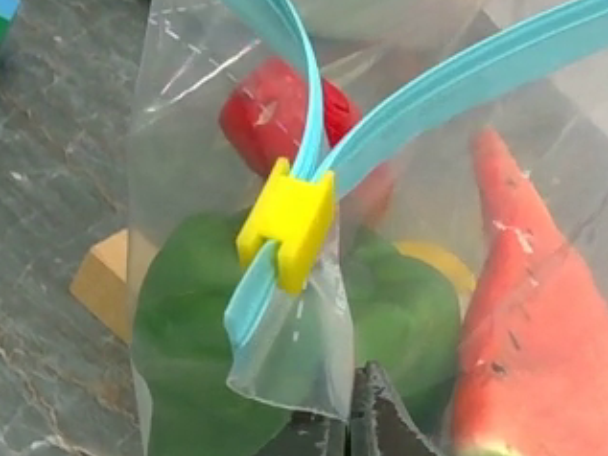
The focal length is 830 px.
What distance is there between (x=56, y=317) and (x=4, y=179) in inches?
2.77

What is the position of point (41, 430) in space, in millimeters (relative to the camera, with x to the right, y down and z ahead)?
(-86, 67, 275)

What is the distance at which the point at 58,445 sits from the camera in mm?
274

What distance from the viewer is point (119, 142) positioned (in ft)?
1.295

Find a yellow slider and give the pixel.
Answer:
[288,221]

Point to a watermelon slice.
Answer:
(537, 340)

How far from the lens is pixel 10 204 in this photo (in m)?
0.337

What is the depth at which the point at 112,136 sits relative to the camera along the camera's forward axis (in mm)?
396

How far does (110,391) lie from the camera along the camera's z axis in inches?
11.74

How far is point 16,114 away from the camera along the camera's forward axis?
375 mm

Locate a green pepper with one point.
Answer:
[192, 368]

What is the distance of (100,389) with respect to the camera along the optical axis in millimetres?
297

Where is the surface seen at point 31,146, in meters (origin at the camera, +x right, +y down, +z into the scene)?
(-0.116, -0.034, 0.366)

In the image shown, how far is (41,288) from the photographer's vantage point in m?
0.315

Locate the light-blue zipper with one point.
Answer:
(509, 41)
